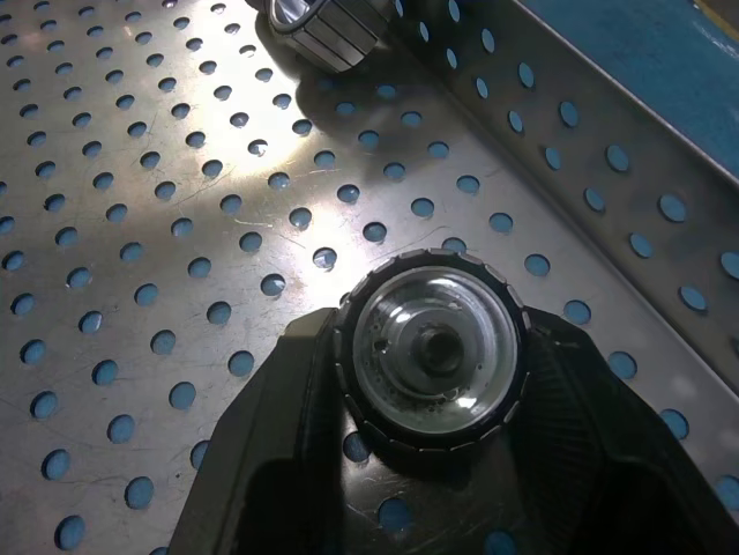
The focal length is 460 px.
<question>how far apart the spot at (530,231) and the shiny ribbed metal roller seen at (433,347)
Reply in plain English.</question>
<answer>Measured in 3D, the distance from the spot at (530,231) to the shiny ribbed metal roller seen at (433,347) is 0.051 m.</answer>
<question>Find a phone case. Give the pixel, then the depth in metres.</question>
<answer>I'd need a view that shows the phone case, and this one doesn't.</answer>
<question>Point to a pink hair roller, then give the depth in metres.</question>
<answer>The camera can't see the pink hair roller from here.</answer>
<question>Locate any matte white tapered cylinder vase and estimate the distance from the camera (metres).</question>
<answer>No matte white tapered cylinder vase in view, so I can't say.</answer>
